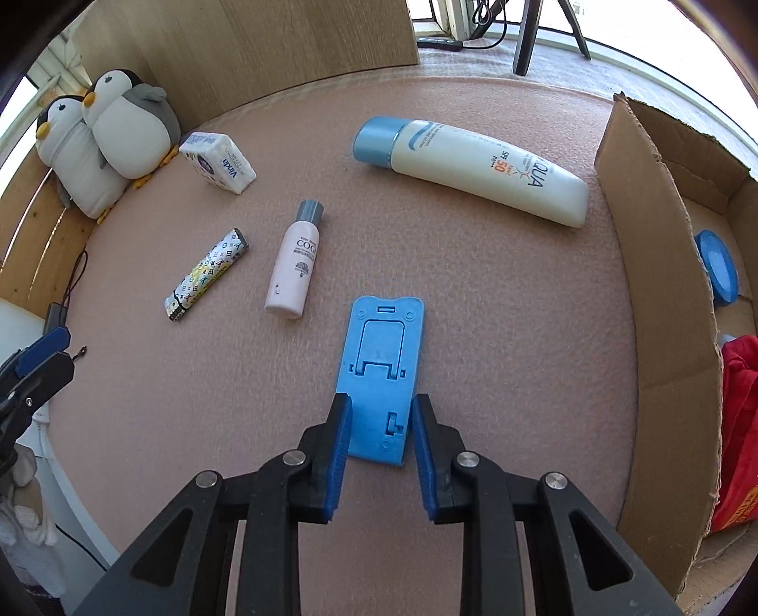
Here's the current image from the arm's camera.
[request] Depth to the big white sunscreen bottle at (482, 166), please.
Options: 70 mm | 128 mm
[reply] 128 mm
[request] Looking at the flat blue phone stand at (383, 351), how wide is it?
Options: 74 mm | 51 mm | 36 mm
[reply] 36 mm
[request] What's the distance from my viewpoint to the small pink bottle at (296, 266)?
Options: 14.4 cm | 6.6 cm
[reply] 14.4 cm
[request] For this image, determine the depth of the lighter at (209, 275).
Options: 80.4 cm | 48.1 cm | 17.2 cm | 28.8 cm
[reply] 17.2 cm
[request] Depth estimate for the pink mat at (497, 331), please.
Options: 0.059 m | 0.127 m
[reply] 0.127 m
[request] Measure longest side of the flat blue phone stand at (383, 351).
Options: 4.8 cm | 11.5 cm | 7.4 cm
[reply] 7.4 cm
